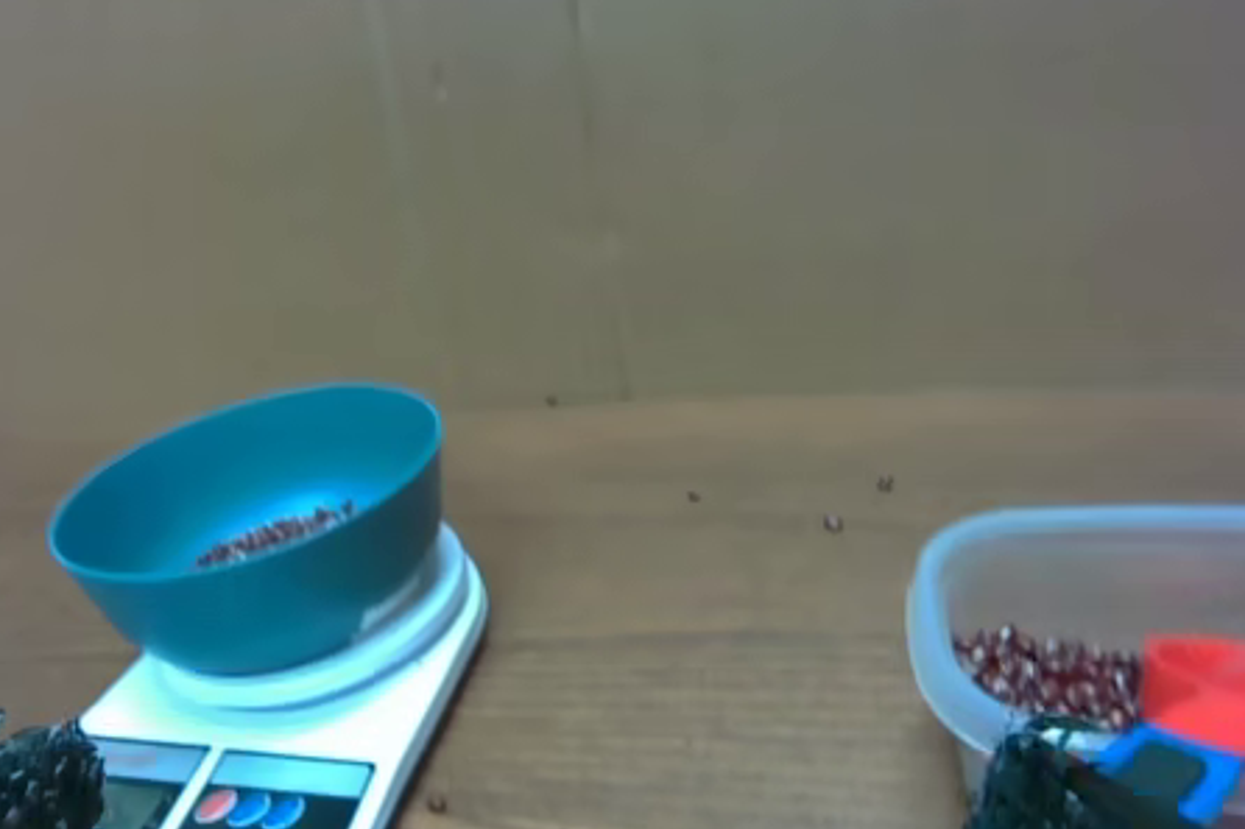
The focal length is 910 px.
Width across the bowl at (302,450), please. I need it in centimeters. No need to be exact. Spell it out. Fourteen centimetres
